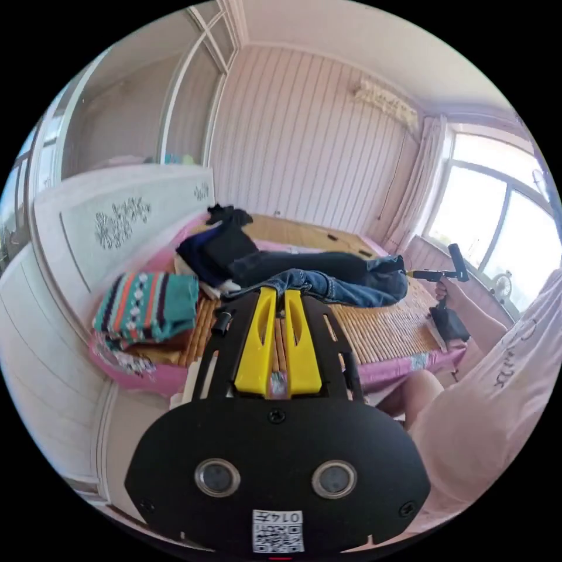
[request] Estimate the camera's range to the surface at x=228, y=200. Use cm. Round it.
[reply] 188 centimetres
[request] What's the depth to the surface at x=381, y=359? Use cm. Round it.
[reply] 58 centimetres
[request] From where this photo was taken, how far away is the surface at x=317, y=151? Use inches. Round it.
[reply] 62 inches
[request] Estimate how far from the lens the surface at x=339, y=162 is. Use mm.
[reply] 1659 millimetres
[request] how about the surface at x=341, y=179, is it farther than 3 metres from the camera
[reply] No
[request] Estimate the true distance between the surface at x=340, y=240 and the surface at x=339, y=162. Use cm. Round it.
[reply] 104 centimetres
